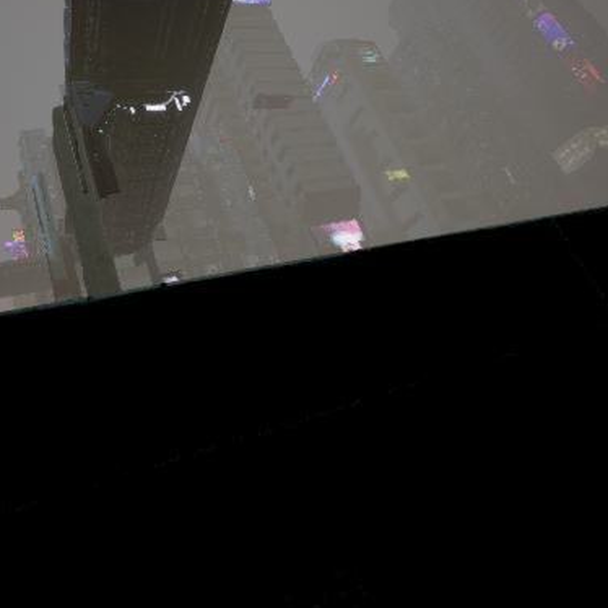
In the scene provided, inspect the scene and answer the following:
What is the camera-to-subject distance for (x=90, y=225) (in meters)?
15.2

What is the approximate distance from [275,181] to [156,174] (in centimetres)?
5199

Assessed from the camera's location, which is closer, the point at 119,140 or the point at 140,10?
the point at 140,10

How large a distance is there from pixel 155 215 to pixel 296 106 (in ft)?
178

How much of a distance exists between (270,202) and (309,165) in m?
7.51

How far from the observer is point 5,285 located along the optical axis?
154 ft

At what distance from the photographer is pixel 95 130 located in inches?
689

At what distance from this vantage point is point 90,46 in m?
17.4

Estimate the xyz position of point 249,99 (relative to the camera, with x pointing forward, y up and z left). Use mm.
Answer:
(75934, 30967, 8271)

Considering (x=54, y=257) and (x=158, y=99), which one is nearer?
(x=158, y=99)

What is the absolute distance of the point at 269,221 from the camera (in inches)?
2833

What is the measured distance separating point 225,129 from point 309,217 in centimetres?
1880

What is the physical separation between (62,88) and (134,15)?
180 ft

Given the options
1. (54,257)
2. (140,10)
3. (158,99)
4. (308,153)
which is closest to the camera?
(140,10)

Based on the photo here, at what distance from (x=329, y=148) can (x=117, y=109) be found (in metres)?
58.8

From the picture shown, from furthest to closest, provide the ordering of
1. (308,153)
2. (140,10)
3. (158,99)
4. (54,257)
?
(308,153)
(54,257)
(158,99)
(140,10)

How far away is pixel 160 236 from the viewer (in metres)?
31.2

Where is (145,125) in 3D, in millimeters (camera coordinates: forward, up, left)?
(20086, 7353, 6479)

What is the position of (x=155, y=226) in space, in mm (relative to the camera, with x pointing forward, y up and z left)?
(28662, 4518, 8557)

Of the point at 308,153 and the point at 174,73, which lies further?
the point at 308,153

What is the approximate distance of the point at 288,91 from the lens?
75768 mm

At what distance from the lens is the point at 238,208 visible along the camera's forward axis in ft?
225

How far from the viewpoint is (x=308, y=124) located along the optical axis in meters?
74.4
